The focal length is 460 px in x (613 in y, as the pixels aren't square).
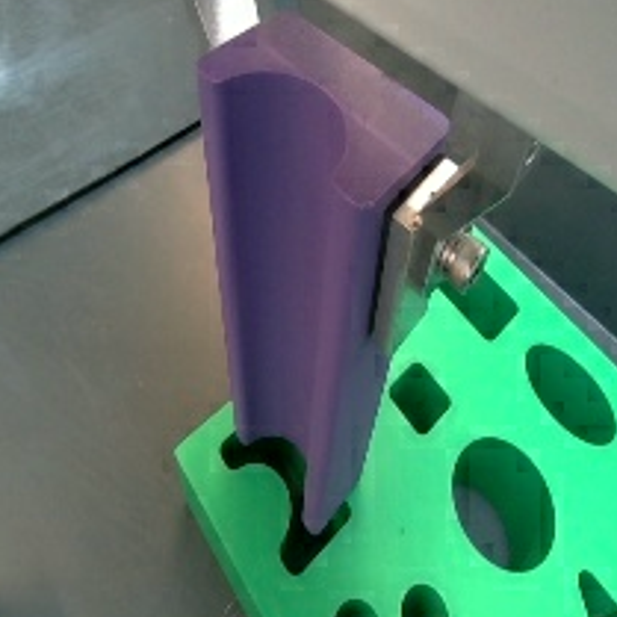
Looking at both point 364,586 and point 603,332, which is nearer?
point 364,586

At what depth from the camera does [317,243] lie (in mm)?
142

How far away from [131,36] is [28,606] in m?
0.329

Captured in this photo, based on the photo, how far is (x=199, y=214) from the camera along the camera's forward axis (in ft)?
1.223

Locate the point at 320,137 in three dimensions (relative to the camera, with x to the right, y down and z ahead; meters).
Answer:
(0.003, -0.033, 0.121)

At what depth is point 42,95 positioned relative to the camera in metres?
0.351

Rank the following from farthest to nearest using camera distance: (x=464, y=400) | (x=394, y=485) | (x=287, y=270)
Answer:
(x=464, y=400) → (x=394, y=485) → (x=287, y=270)

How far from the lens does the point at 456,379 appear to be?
0.865 ft

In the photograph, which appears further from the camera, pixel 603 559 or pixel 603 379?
pixel 603 379

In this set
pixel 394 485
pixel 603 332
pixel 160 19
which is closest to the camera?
pixel 394 485

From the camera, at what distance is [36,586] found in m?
0.235

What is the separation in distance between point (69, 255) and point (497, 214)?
0.349m

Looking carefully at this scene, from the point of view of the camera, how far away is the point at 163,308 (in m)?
0.326

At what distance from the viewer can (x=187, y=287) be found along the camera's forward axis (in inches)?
13.27

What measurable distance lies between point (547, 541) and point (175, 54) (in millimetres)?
394

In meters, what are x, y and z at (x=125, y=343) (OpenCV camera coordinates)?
(-0.125, 0.018, 0.309)

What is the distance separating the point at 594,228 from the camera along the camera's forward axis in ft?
1.133

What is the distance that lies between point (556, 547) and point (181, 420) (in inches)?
8.44

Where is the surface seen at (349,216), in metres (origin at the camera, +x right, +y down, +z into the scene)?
(0.009, -0.014, 0.098)

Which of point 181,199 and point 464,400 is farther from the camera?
point 181,199

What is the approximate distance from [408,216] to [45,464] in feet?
0.843

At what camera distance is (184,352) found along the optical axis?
0.311m

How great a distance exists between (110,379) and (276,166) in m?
0.212
